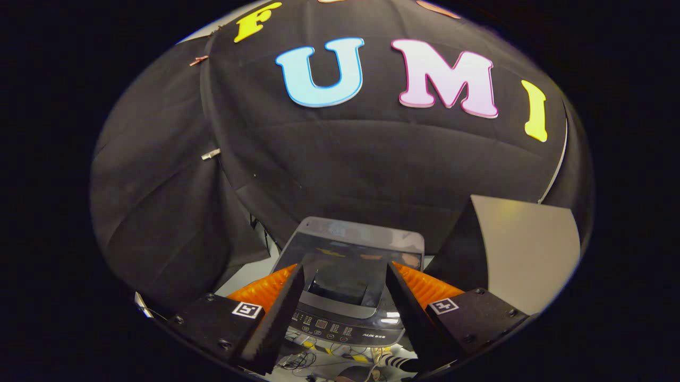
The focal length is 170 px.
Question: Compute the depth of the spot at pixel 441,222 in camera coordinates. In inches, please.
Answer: 29.4

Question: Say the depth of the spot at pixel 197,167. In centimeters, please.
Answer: 64.3

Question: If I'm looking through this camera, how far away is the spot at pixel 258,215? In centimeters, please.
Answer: 106.2

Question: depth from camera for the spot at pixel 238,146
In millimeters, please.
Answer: 730

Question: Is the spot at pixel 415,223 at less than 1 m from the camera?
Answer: Yes.

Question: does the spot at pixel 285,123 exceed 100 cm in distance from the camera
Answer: No.

